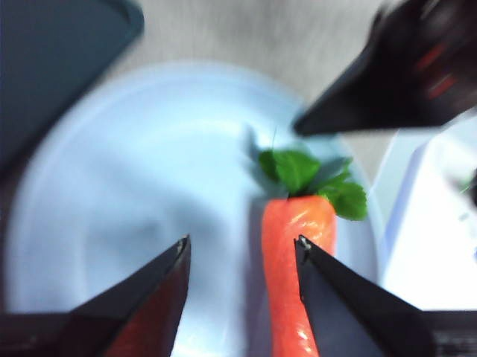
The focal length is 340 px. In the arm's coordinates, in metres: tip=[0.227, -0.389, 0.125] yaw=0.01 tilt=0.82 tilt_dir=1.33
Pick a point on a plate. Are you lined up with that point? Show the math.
Plate: pixel (203, 187)
Where the gripper would land if lowered straight down: (205, 281)
Error right in the picture ~ -0.005 m
Error up in the picture ~ 0.062 m
Picture right, in the arm's axes = (cos(yaw), sin(yaw)) = (cos(0.01), sin(0.01)) = (1.000, 0.010)
Picture up, in the arm's axes = (-sin(yaw), cos(yaw)) = (-0.010, 1.000)
Move = error right * picture right + error up * picture up = -0.005 * (1.000, 0.010) + 0.062 * (-0.010, 1.000) = (-0.006, 0.062) m
New position = tip + move = (0.227, -0.389) + (-0.006, 0.062) = (0.221, -0.327) m
Distance to move = sqrt((-0.006)**2 + 0.062**2) = 0.062 m
Lined up (within 0.02 m)? 0.062 >= 0.02, so no
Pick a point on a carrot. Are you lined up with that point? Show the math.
Carrot: pixel (307, 213)
Where the gripper would land if lowered straight down: (205, 281)
Error right in the picture ~ 0.054 m
Error up in the picture ~ 0.035 m
Picture right, in the arm's axes = (cos(yaw), sin(yaw)) = (cos(0.01), sin(0.01)) = (1.000, 0.010)
Picture up, in the arm's axes = (-sin(yaw), cos(yaw)) = (-0.010, 1.000)
Move = error right * picture right + error up * picture up = 0.054 * (1.000, 0.010) + 0.035 * (-0.010, 1.000) = (0.054, 0.036) m
New position = tip + move = (0.227, -0.389) + (0.054, 0.036) = (0.281, -0.353) m
Distance to move = sqrt(0.054**2 + 0.036**2) = 0.065 m
Lined up (within 0.02 m)? 0.065 >= 0.02, so no
